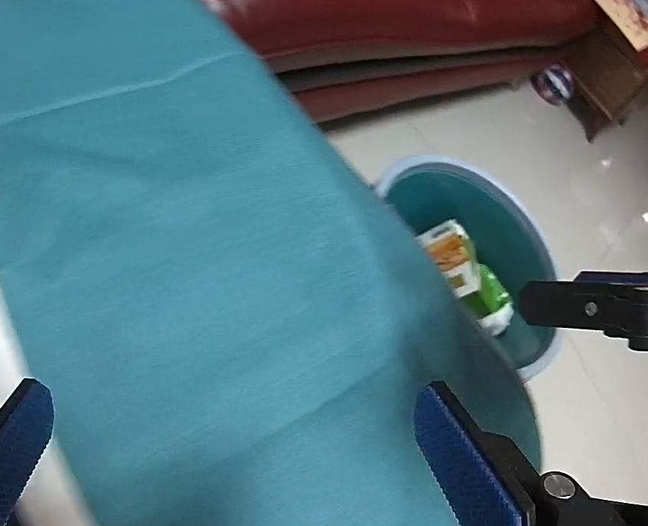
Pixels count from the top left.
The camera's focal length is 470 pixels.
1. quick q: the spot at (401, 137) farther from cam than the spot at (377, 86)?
yes
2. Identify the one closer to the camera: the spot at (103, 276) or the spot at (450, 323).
The spot at (103, 276) is closer.
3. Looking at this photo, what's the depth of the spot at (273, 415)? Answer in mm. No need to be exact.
The spot at (273, 415) sits about 216mm away.
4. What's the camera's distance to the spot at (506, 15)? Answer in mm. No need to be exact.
Its depth is about 1001mm.
